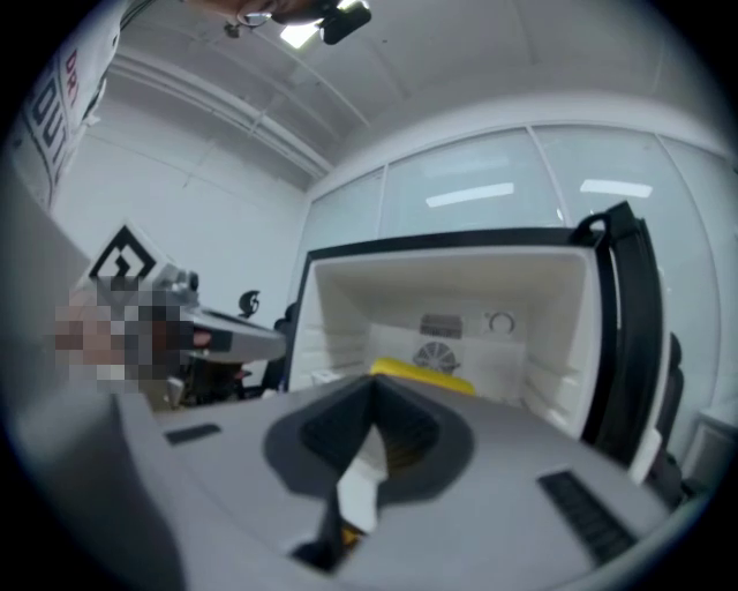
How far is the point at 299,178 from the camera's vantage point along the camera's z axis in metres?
1.906

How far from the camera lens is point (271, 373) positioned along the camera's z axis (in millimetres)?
1041

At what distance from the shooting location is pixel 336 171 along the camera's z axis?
1.689 metres

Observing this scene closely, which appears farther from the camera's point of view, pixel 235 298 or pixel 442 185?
pixel 235 298

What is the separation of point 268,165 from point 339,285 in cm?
222.6

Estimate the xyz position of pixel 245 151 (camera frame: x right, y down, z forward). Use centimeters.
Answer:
(-138.9, -153.6, 134.1)

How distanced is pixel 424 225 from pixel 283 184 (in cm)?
183.2

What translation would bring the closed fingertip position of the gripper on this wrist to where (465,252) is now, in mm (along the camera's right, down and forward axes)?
(99, -92, 50)

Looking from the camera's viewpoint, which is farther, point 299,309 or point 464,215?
point 464,215

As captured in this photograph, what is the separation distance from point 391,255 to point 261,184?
2.150 metres

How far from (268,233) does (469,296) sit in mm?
1932

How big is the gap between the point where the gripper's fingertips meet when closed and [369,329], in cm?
31.7

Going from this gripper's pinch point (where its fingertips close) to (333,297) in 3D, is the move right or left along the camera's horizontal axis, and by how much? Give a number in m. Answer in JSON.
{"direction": "left", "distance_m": 0.064}

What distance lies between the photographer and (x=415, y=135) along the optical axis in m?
1.118

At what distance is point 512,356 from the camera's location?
0.822 ft

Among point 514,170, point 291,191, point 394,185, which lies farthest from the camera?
point 291,191

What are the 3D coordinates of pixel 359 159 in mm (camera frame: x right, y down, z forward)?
(-122, -1309, 1484)

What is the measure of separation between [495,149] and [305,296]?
4.229 ft

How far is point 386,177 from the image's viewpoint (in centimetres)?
120.1

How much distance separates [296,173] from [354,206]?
1.258 metres

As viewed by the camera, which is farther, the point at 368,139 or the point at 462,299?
the point at 368,139

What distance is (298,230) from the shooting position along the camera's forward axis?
6.170ft

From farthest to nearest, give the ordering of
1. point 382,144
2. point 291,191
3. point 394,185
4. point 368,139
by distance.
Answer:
point 291,191, point 368,139, point 382,144, point 394,185

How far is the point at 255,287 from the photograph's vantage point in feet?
4.965

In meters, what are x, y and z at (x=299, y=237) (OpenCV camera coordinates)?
(-0.835, -0.629, 1.877)

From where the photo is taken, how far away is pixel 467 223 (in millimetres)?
776

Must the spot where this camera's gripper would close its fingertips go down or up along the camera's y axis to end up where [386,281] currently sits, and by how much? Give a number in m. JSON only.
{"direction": "up", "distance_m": 0.071}
